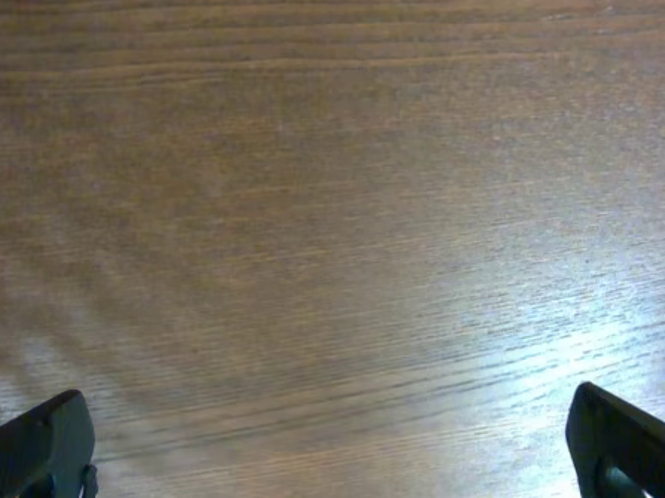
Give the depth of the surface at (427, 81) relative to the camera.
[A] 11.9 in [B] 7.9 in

B

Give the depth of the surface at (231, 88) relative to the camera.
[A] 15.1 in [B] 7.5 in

B

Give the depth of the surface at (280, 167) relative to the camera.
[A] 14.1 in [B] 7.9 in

B

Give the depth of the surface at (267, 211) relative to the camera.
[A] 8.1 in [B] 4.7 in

A

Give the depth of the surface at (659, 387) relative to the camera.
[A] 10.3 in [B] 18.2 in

A

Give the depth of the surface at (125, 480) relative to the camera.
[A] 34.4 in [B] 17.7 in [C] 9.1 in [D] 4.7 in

C

